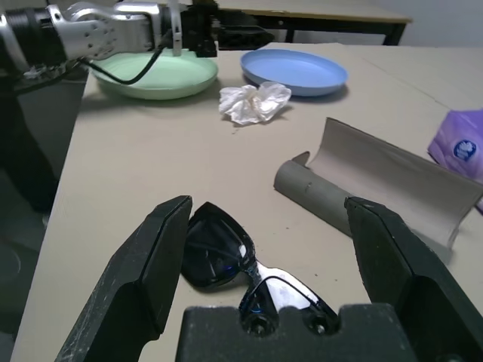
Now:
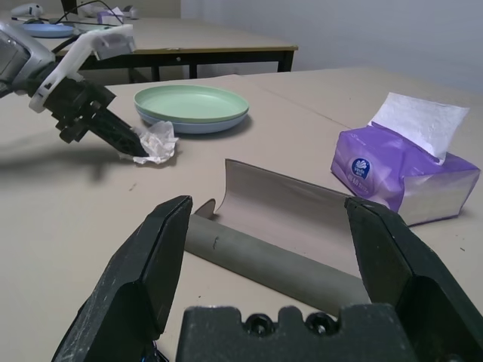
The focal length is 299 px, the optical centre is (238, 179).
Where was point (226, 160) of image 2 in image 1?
[328, 118]
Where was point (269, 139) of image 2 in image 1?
[365, 111]
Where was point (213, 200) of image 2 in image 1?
[308, 153]
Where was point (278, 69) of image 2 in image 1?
[384, 43]
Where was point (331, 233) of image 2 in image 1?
[418, 205]
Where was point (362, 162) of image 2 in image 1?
[468, 145]
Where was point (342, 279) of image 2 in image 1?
[424, 241]
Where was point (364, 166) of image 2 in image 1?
[469, 149]
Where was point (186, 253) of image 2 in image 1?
[278, 192]
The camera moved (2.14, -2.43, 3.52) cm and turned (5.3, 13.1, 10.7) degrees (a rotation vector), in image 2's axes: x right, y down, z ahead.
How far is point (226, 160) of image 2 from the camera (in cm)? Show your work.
Same point in image 1: (328, 118)
Lens distortion: small
Without the rotation = (328, 118) rotated by (-5.3, -13.1, -10.7) degrees = (247, 139)
Shift in x = 247 - 226 = 21 px
Pixels from centre = 247 - 238 = 9 px
Depth = (focal length * move right - pixels from centre * move ahead) / shift = (299 * 2.14 - 9 * 3.52) / 21 = (639.86 - 31.68) / 21 = 608.18 / 21 = 29.0 cm
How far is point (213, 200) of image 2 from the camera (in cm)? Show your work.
Same point in image 1: (308, 153)
Lens distortion: small
Without the rotation = (308, 153) rotated by (-5.3, -13.1, -10.7) degrees = (235, 175)
Shift in y = 175 - 200 = -25 px
Pixels from centre = 175 - 179 = -4 px
Depth = (focal length * move down - pixels from centre * move ahead) / shift = (299 * (-2.43) - (-4) * 3.52) / (-25) = (-726.57 - (-14.08)) / (-25) = -712.49 / (-25) = 28.5 cm
